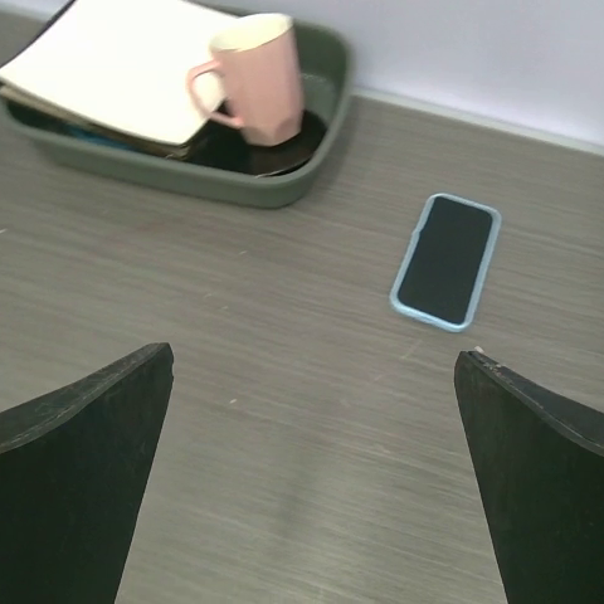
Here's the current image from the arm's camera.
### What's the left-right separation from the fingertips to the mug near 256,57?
left 5.8 centimetres

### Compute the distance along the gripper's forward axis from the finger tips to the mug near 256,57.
38.2 centimetres

